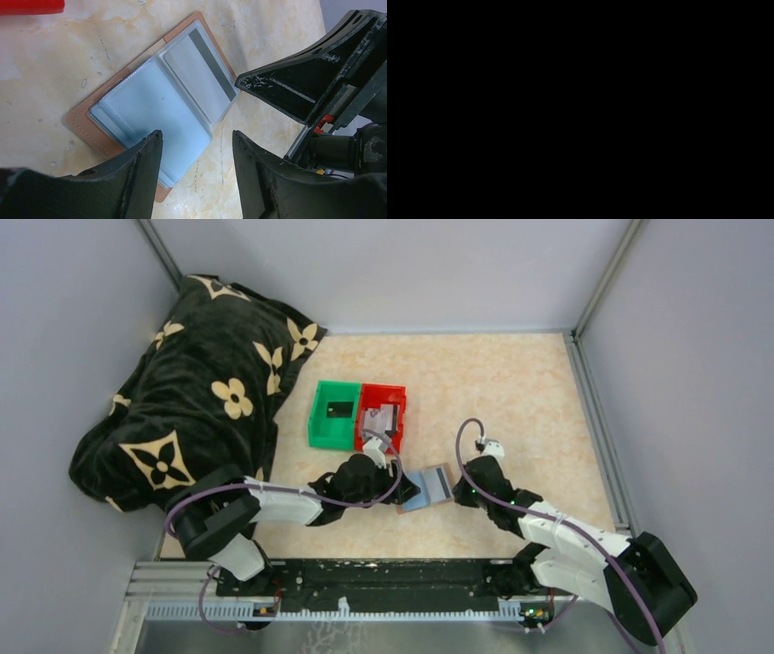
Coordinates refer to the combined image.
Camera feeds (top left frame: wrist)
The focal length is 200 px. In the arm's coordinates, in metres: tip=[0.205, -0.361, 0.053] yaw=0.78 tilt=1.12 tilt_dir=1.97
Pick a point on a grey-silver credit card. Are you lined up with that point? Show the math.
Grey-silver credit card: pixel (201, 77)
Going straight down, the gripper lands at: (176, 134)
Offset right in the image ≈ 0.029 m
Offset up in the image ≈ 0.056 m
Image right, in the arm's axes = (cos(yaw), sin(yaw)) = (cos(0.78), sin(0.78)) = (0.711, 0.703)
Image up, in the arm's axes = (-sin(yaw), cos(yaw)) = (-0.703, 0.711)
Move = offset right × image right + offset up × image up = 0.029 × (0.711, 0.703) + 0.056 × (-0.703, 0.711) = (-0.019, 0.060) m
Target = tip + move = (0.205, -0.361) + (-0.019, 0.060) = (0.186, -0.301) m
Length of the move = √((-0.019)² + 0.060²) = 0.063 m
Lined up (within 0.02 m)? 0.063 ≥ 0.02, so no
